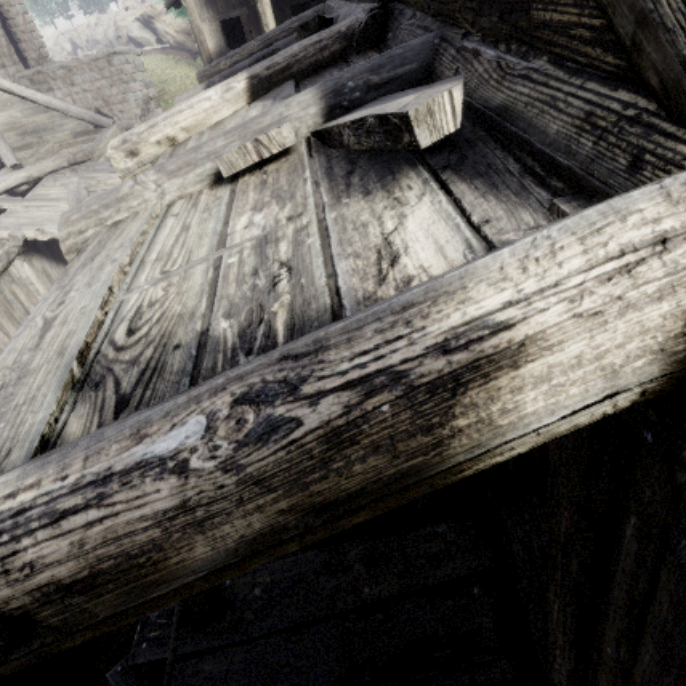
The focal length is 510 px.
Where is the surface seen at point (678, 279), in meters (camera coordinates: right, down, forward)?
(0.59, -0.11, 0.84)

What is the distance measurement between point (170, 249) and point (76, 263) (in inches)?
24.2

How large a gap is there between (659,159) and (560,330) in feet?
1.56

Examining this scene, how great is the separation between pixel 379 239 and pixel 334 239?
192mm

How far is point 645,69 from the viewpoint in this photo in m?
1.06

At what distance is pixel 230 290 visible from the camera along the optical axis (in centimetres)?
173

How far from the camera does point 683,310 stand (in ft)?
2.82

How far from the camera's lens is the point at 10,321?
42.4ft

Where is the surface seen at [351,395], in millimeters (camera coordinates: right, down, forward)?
(21, 94, 946)

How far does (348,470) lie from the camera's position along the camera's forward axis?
0.98 metres

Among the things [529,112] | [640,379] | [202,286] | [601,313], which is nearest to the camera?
[601,313]

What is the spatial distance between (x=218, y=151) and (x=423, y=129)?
1710mm

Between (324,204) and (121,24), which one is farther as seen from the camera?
(121,24)

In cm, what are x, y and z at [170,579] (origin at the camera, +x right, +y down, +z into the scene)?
(-34, 47, 107)

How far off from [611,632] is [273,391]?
175 centimetres

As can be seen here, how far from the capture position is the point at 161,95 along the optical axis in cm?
3642

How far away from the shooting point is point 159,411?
3.58 feet

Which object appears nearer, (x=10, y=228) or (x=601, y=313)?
(x=601, y=313)

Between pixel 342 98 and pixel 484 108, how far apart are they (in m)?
1.10

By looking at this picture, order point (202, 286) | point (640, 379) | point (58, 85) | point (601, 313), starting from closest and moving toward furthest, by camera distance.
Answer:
point (601, 313) → point (640, 379) → point (202, 286) → point (58, 85)

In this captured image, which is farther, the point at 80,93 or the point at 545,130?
the point at 80,93

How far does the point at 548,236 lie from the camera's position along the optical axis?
37.3 inches

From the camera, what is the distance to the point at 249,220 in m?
2.16
